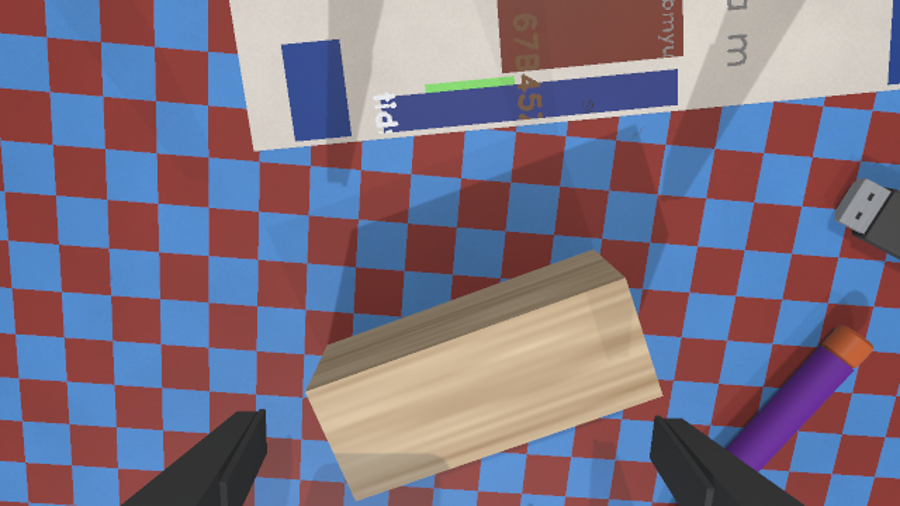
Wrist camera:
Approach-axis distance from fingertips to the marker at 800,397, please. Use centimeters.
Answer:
3.8
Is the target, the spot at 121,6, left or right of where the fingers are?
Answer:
left
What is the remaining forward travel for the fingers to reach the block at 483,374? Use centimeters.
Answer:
1.7
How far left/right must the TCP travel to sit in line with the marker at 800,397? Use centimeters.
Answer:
right 10.6
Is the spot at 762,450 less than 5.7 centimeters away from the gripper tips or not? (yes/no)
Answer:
No
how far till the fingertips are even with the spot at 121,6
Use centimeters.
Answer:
5.2
